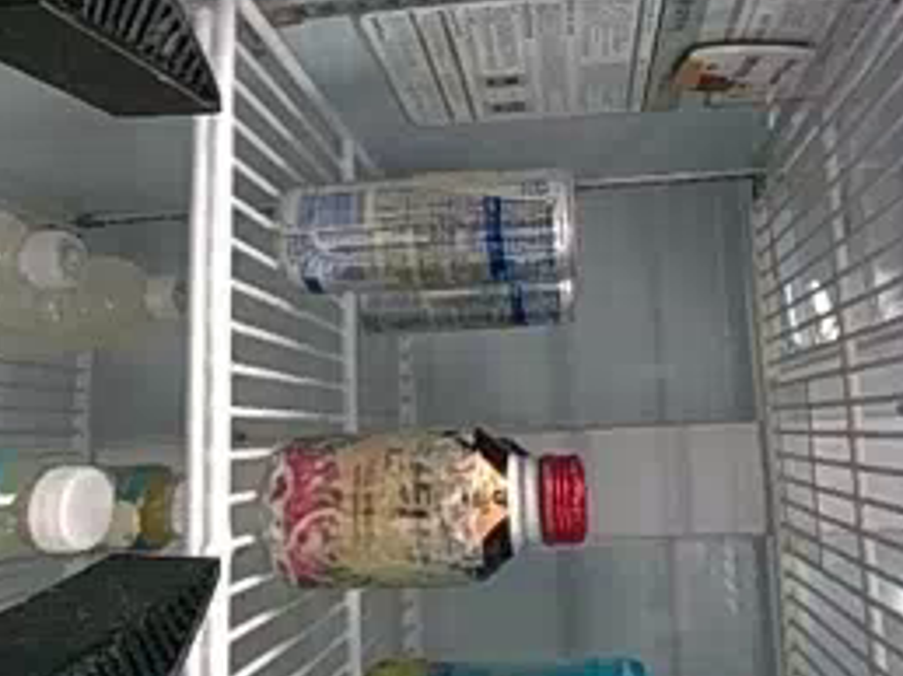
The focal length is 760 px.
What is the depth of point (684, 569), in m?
0.577
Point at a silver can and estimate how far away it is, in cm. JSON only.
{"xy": [442, 229], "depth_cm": 33.5}
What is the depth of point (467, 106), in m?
0.452
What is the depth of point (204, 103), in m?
0.163
